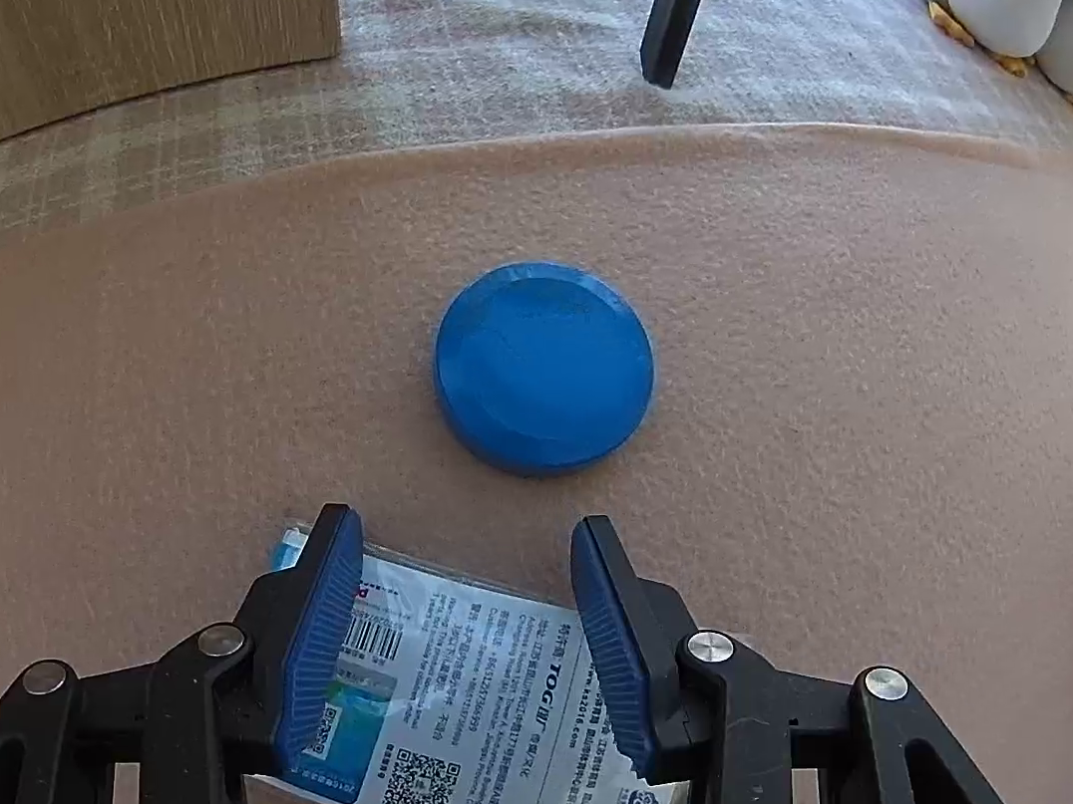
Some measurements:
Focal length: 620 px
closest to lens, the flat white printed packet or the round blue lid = flat white printed packet
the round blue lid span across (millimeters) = 51
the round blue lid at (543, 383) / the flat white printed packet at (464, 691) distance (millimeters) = 68
